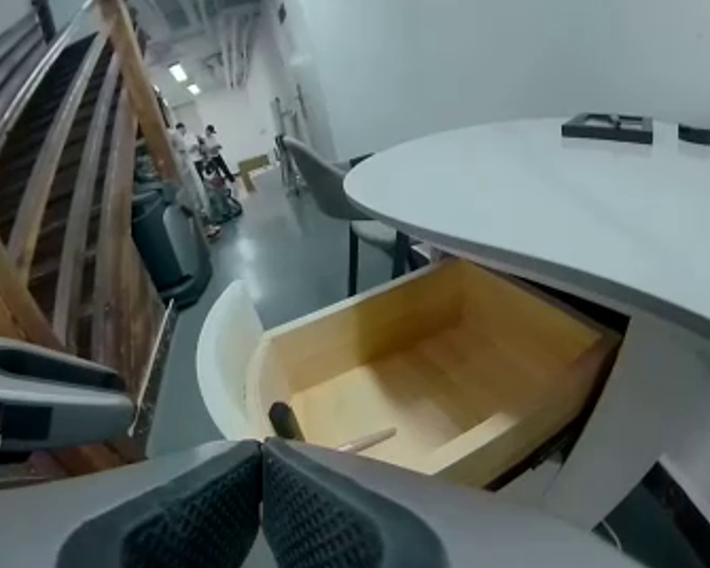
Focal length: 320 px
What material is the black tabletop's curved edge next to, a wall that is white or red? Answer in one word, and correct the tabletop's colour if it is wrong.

White

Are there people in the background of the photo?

Yes, there are people

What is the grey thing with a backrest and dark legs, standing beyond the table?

A chair

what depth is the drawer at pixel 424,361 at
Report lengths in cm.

44.0

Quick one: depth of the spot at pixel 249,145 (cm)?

410.4

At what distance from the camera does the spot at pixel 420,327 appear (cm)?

45.6

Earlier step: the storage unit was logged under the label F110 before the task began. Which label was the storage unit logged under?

F110

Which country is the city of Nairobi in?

Nairobi is in Kenya.

